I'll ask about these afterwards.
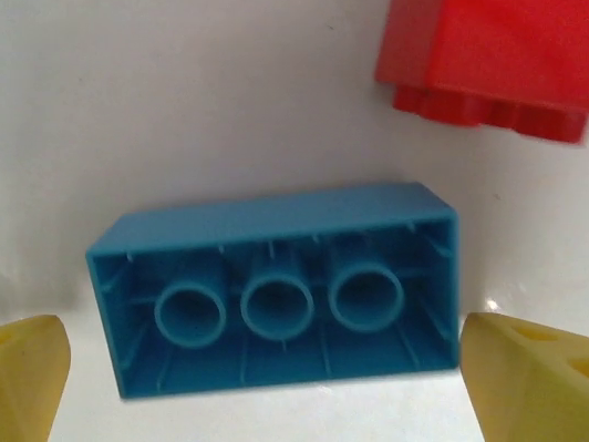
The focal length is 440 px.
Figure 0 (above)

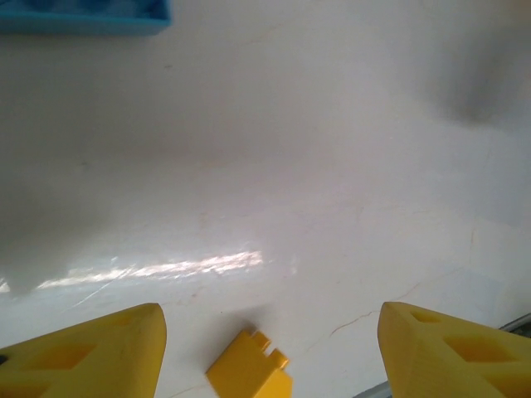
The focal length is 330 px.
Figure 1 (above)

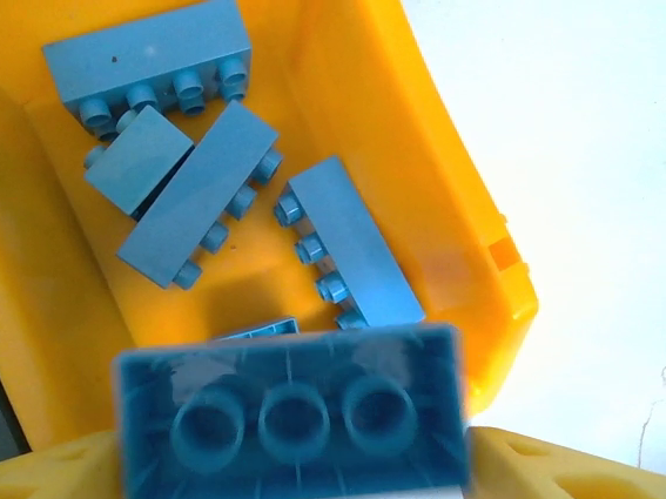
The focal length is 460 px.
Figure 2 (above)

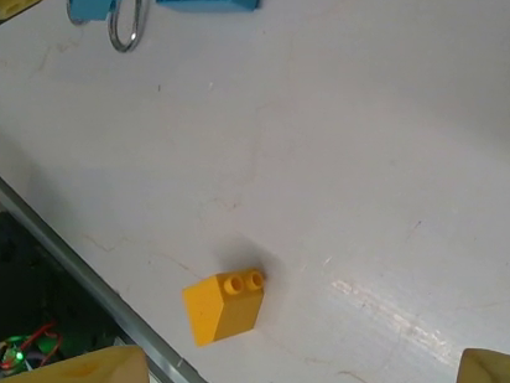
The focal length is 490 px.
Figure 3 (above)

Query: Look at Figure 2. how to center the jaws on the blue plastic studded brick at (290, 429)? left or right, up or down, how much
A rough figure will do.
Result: Needs 0 centimeters to the left and 1 centimeter up to point at the blue plastic studded brick at (290, 429).
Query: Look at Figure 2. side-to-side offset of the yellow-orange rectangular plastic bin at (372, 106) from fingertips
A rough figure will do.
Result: 2 centimeters to the right or so.
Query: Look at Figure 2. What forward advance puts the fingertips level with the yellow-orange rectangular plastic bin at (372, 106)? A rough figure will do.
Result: Approx. 7 centimeters.
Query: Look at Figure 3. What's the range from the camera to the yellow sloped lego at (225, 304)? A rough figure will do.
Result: Estimated at 24 centimeters.
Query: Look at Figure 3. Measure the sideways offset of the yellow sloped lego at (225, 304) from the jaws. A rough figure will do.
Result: Should be 4 centimeters to the left.
